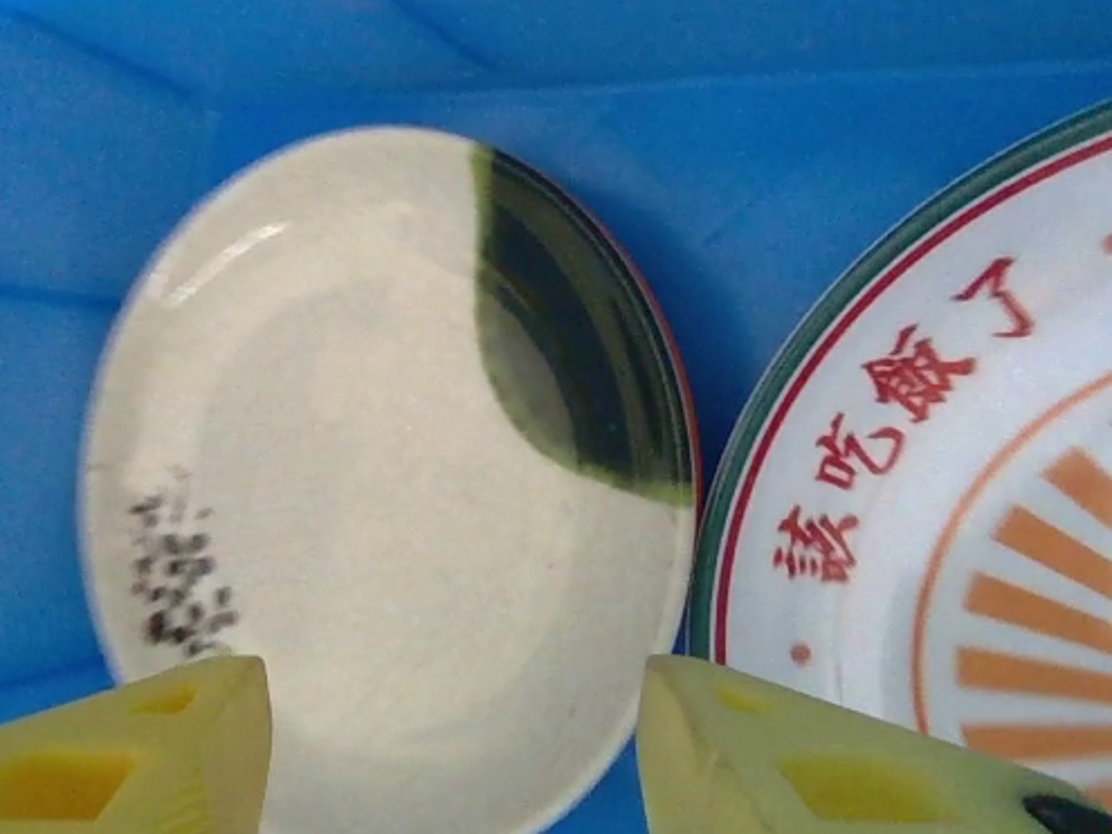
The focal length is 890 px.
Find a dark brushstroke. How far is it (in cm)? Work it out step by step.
Pixel: (578, 345)
Opposite edges: (529, 171), (610, 482)
Size in the image = sqrt((610 - 529)**2 + (482 - 171)**2) = 321 px
True size ~ 6.0 cm
Depth = focal length * true size / size in the image = 890 * 6.0 / 321 = 16.6 cm
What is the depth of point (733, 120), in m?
0.170
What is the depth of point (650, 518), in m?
0.151
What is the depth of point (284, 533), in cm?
20.2
